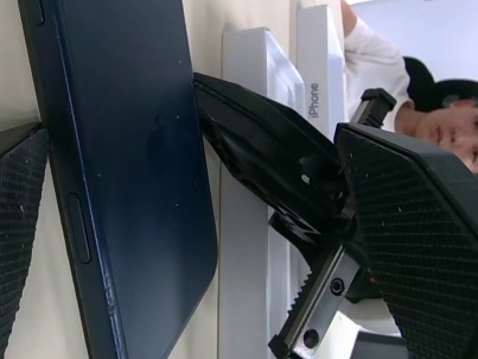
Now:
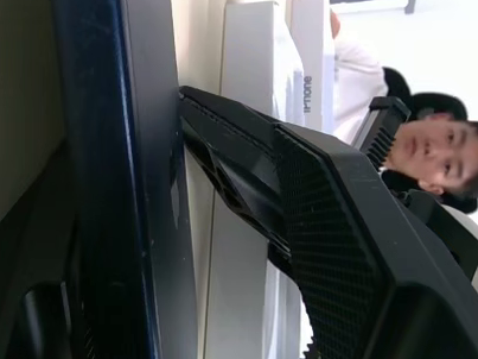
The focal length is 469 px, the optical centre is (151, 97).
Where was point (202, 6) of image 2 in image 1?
[200, 39]
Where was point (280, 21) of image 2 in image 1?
[275, 44]
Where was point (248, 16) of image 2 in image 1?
[243, 41]
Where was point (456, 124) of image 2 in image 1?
out of view
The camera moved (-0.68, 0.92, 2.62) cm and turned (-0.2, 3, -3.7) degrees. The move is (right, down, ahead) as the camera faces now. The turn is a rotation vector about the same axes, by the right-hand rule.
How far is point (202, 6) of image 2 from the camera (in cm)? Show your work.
Match in image 1: (200, 39)
Lens distortion: small
Corrected for the turn = (200, 39) rotated by (0.2, -3, 3.7) degrees = (179, 40)
Shift in y = 40 - 6 = 34 px
Pixels from centre = 40 - 97 = -57 px
Depth = (focal length * move down - pixels from centre * move ahead) / shift = (469 * 0.92 - (-57) * 2.62) / 34 = (431.48 - (-149.34)) / 34 = 580.82 / 34 = 17.1 cm
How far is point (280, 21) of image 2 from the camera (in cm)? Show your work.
Match in image 1: (275, 44)
Lens distortion: small
Corrected for the turn = (275, 44) rotated by (0.2, -3, 3.7) degrees = (252, 50)
Shift in y = 50 - 21 = 29 px
Pixels from centre = 50 - 97 = -47 px
Depth = (focal length * move down - pixels from centre * move ahead) / shift = (469 * 0.92 - (-47) * 2.62) / 29 = (431.48 - (-123.14)) / 29 = 554.62 / 29 = 19.1 cm
